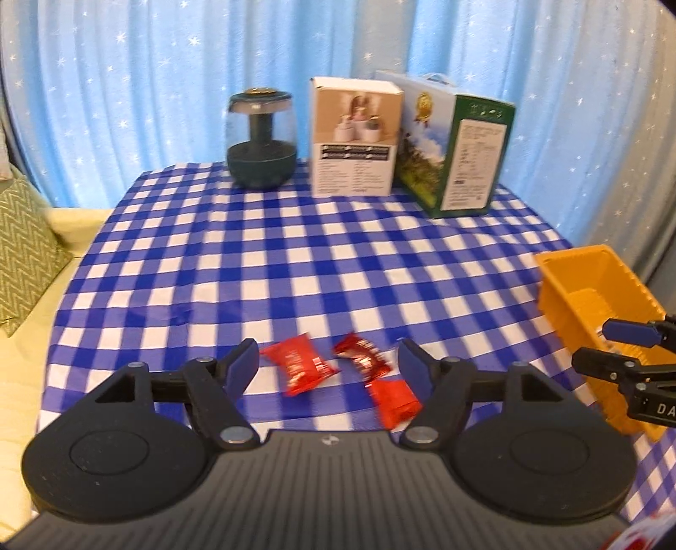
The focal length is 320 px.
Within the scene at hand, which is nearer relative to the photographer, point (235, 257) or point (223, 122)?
point (235, 257)

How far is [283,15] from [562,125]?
765 mm

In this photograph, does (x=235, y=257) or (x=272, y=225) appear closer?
(x=235, y=257)

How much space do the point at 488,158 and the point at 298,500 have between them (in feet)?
1.635

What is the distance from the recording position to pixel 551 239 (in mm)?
452

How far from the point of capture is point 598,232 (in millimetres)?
875

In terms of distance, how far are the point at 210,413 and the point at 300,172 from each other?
543 mm

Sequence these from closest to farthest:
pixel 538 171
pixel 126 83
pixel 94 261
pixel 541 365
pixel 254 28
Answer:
pixel 541 365
pixel 94 261
pixel 254 28
pixel 126 83
pixel 538 171

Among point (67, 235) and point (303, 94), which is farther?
point (67, 235)

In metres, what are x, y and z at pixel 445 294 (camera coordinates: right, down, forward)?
(0.135, 0.031, 0.350)

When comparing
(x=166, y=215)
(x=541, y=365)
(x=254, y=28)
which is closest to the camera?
(x=541, y=365)

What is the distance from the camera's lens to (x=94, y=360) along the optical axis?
24.4cm

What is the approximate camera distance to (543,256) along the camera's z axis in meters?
0.319

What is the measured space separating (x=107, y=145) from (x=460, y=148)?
0.958 m

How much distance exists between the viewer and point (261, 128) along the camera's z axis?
1.545 feet

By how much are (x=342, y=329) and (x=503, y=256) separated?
272 mm

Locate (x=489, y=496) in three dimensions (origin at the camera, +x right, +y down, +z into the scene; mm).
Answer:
(28, 40, 39)

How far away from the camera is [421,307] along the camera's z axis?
334 mm

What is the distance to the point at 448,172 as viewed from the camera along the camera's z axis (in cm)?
42.3

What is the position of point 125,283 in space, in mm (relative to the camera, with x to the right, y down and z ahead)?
(-245, 19, 323)

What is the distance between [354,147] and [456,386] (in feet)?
1.431

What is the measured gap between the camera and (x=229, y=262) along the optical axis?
0.367 meters

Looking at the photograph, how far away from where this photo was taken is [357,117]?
429 millimetres
